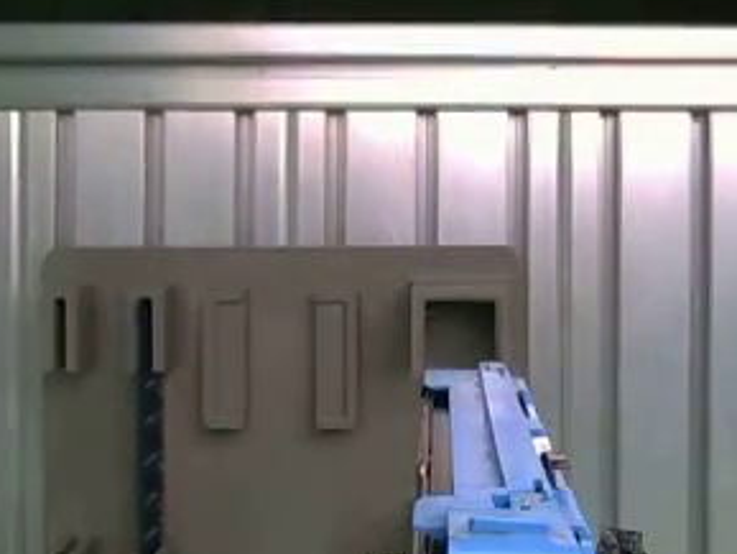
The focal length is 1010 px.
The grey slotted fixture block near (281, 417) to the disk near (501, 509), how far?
294 millimetres
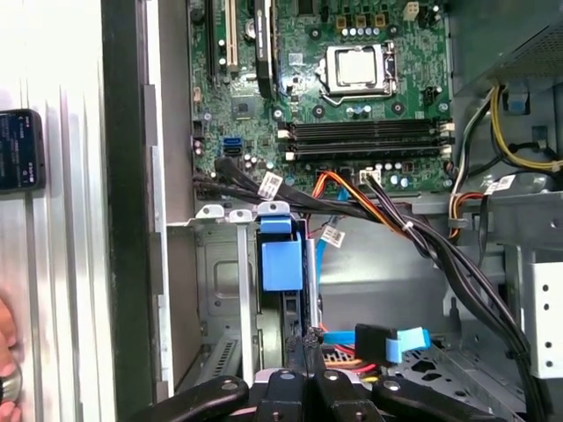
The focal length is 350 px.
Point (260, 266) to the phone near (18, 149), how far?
297 millimetres
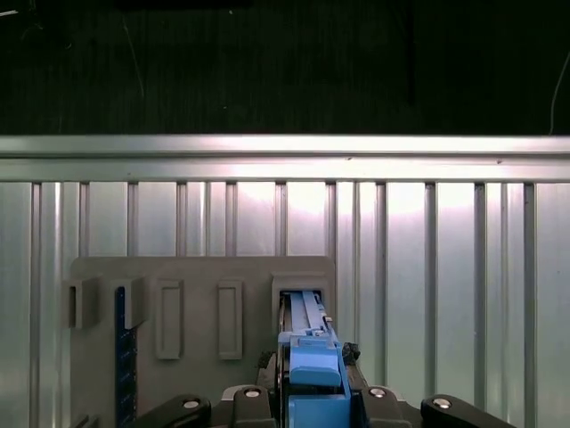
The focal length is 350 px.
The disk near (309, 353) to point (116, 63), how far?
1208 millimetres
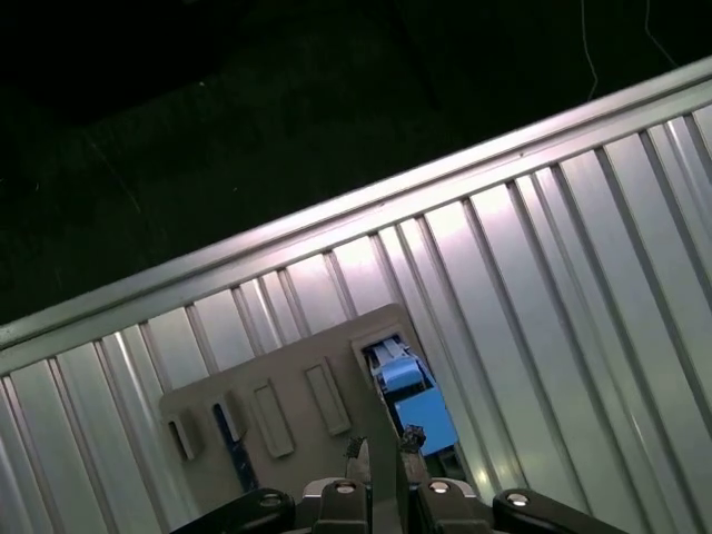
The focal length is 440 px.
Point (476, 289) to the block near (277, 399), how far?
179 millimetres
